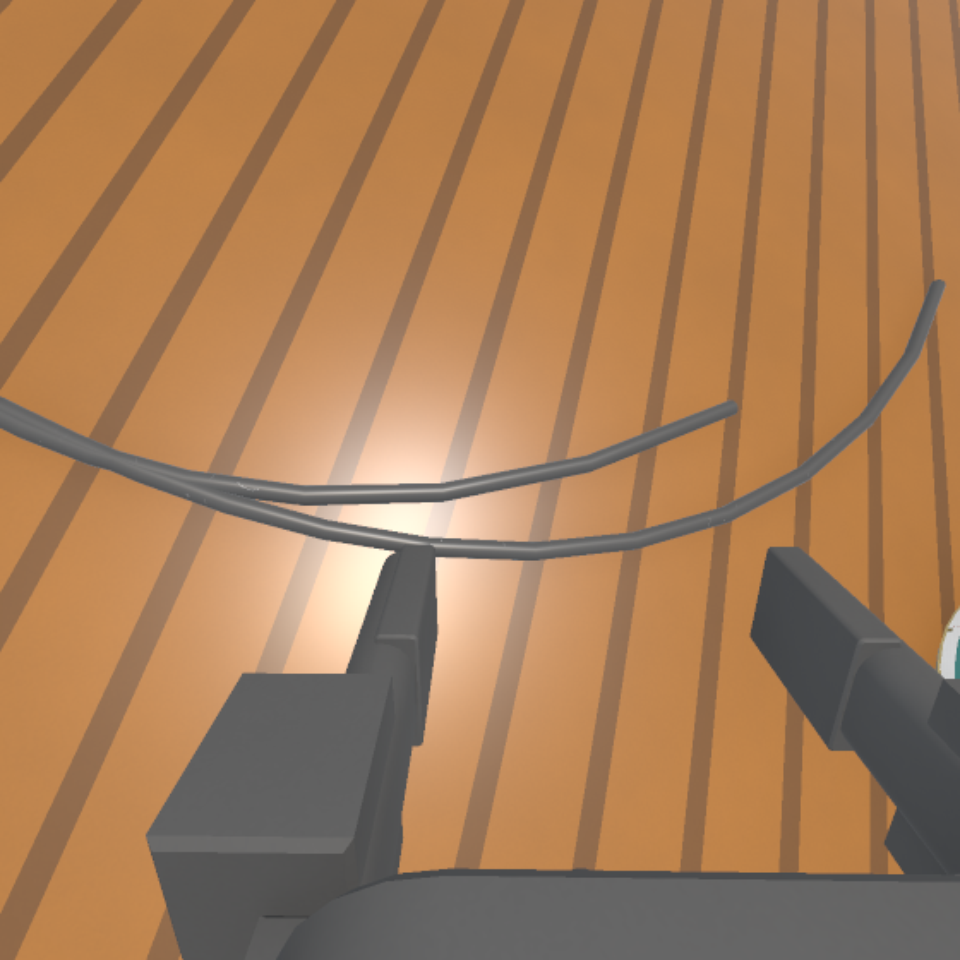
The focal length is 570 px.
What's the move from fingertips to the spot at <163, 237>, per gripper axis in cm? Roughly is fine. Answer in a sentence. In the end effector's own frame, reaching the spot at <163, 237> takes a move of 11 cm to the left, 8 cm up and 5 cm forward.
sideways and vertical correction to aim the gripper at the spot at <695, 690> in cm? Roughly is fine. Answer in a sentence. The sideways and vertical offset from the gripper's axis to the spot at <695, 690> is 3 cm to the right and 3 cm down.
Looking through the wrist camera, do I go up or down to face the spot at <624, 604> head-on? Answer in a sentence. In the camera picture, the vertical way to aim at the spot at <624, 604> is down.
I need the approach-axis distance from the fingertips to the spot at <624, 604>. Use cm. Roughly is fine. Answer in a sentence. Only counting the approach direction, the spot at <624, 604> is forward of the fingertip plane by 2 cm.
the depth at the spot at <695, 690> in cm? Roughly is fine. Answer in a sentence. The spot at <695, 690> has a depth from the camera of 15 cm.
